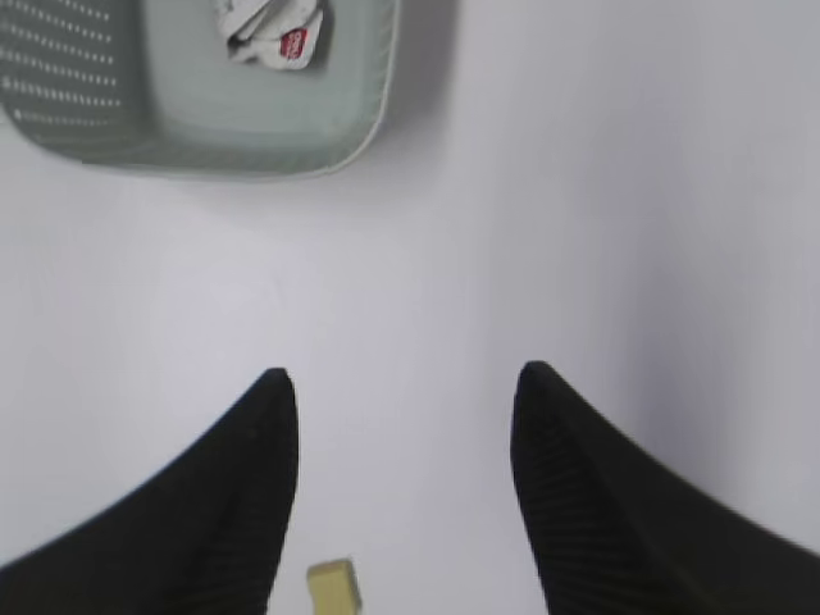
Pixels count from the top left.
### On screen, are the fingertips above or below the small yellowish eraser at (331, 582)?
The fingertips appear above the small yellowish eraser at (331, 582) in the picture.

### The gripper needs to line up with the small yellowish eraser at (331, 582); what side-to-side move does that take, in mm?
Should be 38 millimetres left.

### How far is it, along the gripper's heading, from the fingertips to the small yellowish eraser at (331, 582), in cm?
Close to 14.1 centimetres.

